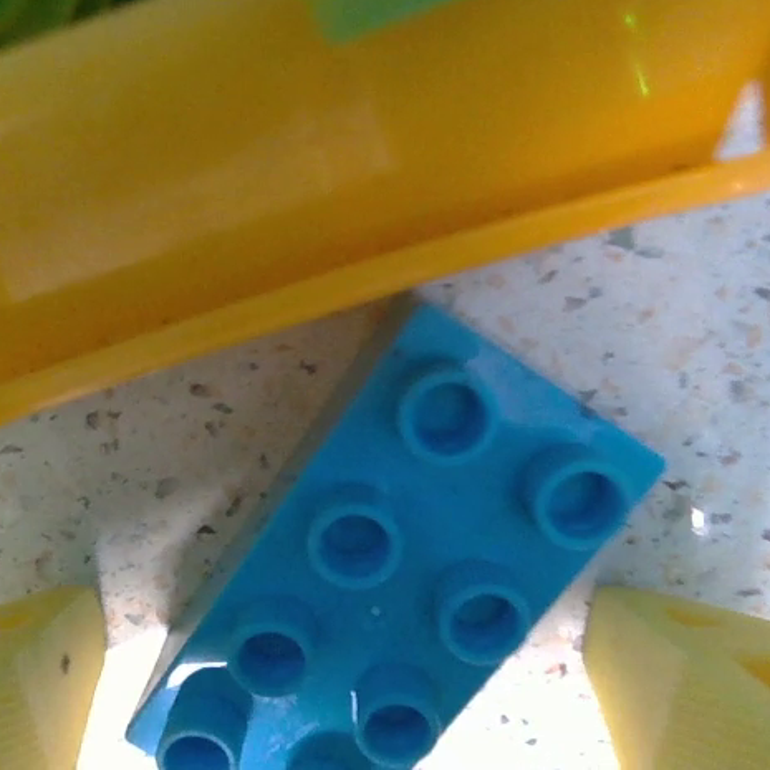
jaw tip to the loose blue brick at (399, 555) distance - 3.2 cm
